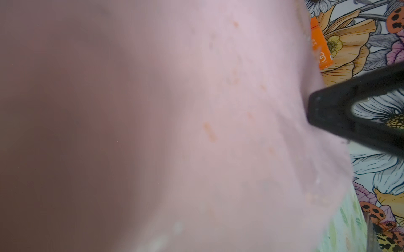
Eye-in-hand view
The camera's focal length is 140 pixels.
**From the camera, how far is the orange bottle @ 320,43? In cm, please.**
The distance between the lens and the orange bottle @ 320,43 is 31.3 centimeters.

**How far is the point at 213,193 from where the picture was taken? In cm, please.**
From where the picture was taken, the point at 213,193 is about 10.8 centimeters away.

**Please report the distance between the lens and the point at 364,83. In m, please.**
Looking through the camera, the point at 364,83 is about 0.059 meters away.

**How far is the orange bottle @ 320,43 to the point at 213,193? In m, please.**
Straight-line distance, the orange bottle @ 320,43 to the point at 213,193: 0.393 meters.

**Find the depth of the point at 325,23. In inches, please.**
Looking through the camera, the point at 325,23 is about 17.6 inches away.

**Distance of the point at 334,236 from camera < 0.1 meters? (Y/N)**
N

